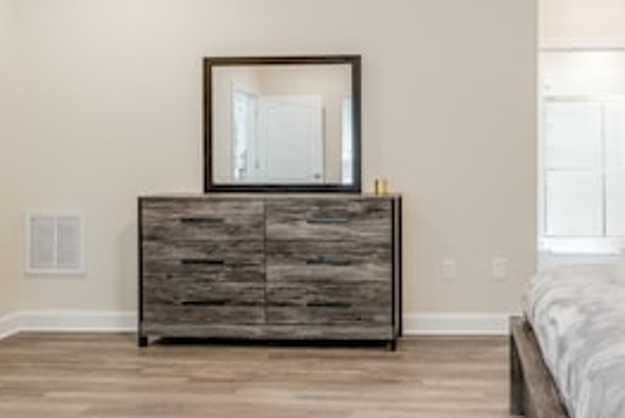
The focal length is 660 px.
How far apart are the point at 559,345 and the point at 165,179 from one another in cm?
312

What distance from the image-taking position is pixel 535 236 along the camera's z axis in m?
3.98

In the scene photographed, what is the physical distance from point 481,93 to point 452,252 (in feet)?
3.35

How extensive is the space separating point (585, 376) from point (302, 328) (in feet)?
8.21

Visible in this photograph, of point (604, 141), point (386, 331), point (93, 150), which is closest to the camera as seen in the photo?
point (386, 331)

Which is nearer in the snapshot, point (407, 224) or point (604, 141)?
point (407, 224)

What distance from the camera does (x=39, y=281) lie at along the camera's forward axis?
4.71 meters

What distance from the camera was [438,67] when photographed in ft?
13.3

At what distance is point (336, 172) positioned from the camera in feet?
13.8

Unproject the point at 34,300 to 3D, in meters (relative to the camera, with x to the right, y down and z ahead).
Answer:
(-1.71, 0.57, 4.73)

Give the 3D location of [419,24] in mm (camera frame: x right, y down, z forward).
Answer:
(687, -1163, 4048)

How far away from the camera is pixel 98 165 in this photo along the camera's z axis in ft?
15.1

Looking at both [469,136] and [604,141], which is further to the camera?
[604,141]

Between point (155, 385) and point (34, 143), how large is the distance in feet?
6.62

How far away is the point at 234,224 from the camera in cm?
402

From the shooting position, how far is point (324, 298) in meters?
3.92

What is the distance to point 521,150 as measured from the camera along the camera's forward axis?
13.0 feet

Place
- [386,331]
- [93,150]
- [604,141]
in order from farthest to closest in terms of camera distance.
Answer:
1. [604,141]
2. [93,150]
3. [386,331]

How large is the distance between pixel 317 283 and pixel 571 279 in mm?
1818

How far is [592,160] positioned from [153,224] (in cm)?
557

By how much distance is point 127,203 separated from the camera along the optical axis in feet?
15.0

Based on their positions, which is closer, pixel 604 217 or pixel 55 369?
pixel 55 369

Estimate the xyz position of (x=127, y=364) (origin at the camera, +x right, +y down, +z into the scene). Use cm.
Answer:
(-94, 82, 388)
